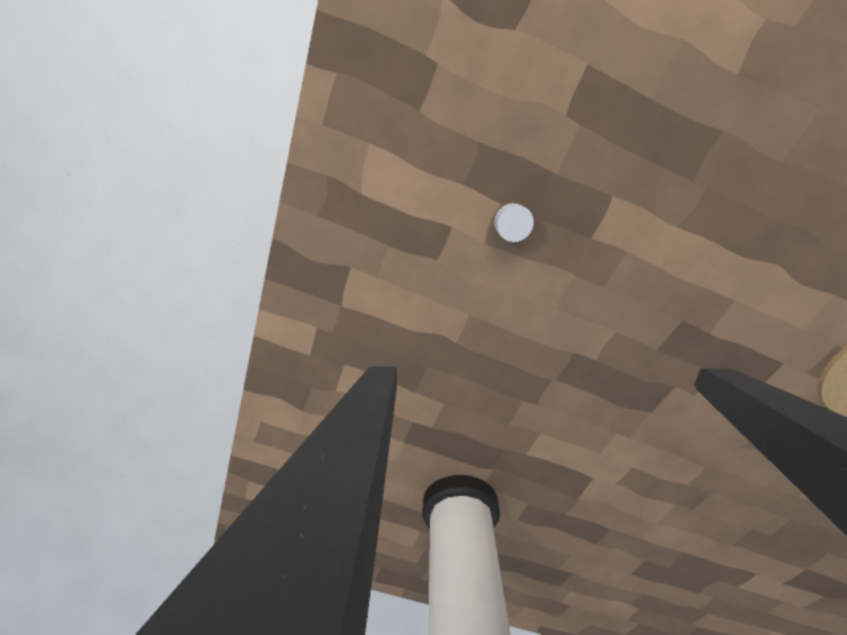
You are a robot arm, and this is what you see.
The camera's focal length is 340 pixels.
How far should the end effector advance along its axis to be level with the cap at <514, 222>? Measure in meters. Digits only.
0.178
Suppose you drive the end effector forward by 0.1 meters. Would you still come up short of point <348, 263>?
Yes.
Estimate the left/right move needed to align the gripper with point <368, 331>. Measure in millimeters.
92 to the left
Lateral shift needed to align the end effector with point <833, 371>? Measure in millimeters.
338 to the right
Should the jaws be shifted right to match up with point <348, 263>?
No.
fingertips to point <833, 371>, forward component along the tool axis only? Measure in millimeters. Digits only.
186
